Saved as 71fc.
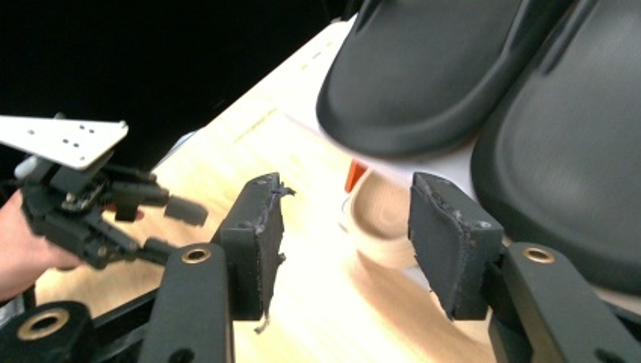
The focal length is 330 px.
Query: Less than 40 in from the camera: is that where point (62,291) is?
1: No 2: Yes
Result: 2: Yes
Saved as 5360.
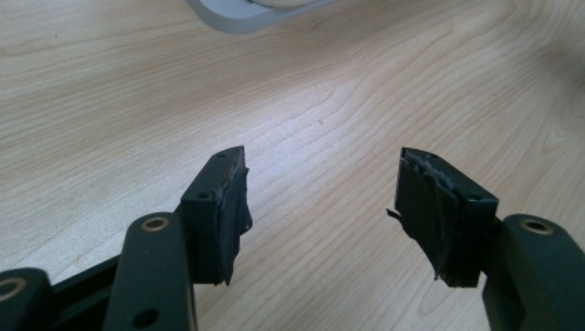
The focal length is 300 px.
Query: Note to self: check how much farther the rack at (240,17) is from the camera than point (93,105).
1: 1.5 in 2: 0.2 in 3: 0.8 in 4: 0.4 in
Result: 1: 1.5 in
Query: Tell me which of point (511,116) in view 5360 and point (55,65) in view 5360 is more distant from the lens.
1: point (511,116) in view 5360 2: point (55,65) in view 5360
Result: 1: point (511,116) in view 5360
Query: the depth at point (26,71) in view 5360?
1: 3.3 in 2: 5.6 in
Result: 2: 5.6 in
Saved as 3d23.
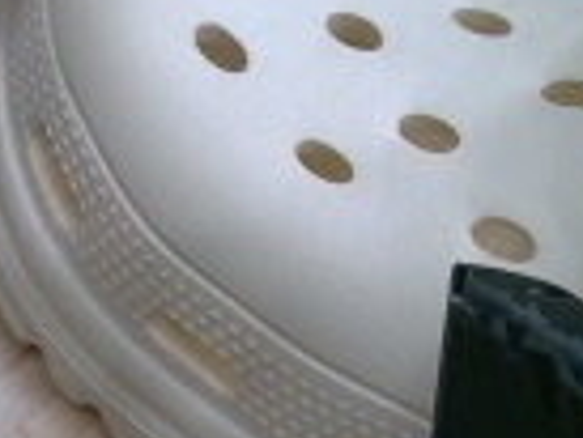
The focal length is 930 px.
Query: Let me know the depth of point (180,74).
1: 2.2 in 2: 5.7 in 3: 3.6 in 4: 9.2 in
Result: 2: 5.7 in
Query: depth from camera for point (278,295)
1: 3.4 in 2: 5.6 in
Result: 2: 5.6 in
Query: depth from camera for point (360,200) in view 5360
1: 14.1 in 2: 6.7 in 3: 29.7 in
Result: 2: 6.7 in
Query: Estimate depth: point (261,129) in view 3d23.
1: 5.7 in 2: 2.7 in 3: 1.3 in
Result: 1: 5.7 in
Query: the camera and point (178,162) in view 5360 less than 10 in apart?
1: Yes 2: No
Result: 1: Yes
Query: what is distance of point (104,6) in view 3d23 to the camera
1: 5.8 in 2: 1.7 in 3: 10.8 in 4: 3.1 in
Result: 1: 5.8 in
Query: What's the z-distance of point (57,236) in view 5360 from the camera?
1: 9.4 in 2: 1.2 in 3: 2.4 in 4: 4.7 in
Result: 4: 4.7 in
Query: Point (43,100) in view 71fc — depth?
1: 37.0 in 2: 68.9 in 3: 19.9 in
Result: 1: 37.0 in
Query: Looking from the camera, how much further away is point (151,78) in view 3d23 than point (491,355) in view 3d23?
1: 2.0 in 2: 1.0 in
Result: 1: 2.0 in
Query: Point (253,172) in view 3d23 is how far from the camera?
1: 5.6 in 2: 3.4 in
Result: 1: 5.6 in
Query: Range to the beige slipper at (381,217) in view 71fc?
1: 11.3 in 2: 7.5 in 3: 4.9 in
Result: 1: 11.3 in
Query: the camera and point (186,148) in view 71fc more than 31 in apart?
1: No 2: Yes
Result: 1: No
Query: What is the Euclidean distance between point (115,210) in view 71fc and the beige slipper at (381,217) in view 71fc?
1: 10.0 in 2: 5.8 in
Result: 1: 10.0 in
